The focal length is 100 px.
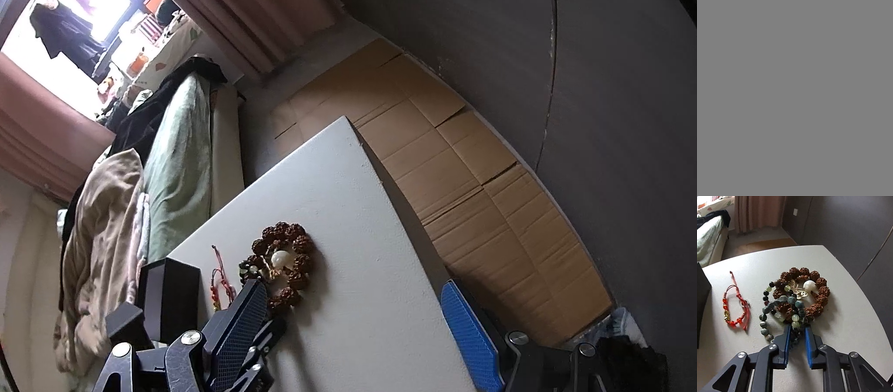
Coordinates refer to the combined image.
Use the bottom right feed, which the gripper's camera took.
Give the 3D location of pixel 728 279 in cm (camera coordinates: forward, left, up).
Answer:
(15.7, 12.1, 2.8)

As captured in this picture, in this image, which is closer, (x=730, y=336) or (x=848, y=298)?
(x=730, y=336)

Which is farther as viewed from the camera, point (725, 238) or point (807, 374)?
point (725, 238)

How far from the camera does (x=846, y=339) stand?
12.6 cm

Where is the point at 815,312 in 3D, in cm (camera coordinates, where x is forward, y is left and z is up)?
(13.0, -2.6, -2.4)

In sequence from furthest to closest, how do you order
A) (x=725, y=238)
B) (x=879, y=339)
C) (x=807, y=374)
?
(x=725, y=238) > (x=879, y=339) > (x=807, y=374)

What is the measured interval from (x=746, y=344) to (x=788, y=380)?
6.8cm

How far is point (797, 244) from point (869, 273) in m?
0.894

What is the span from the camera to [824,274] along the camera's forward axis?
0.636 feet

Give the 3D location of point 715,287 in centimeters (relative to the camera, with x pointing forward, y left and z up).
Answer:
(14.4, 14.2, 1.4)

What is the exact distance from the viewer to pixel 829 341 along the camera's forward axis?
0.122 metres

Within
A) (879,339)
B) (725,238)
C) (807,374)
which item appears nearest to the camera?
(807,374)

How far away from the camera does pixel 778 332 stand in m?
0.122

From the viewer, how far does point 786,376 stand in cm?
9.1

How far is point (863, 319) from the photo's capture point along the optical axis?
0.147 meters

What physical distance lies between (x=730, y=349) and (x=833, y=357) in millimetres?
118

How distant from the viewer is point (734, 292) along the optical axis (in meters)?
0.145

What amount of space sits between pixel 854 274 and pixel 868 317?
48.1 centimetres

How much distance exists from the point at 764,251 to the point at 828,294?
164mm

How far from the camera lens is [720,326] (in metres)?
0.111

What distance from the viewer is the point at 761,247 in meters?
0.990

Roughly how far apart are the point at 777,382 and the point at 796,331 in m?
0.069

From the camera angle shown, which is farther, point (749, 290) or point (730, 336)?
point (749, 290)
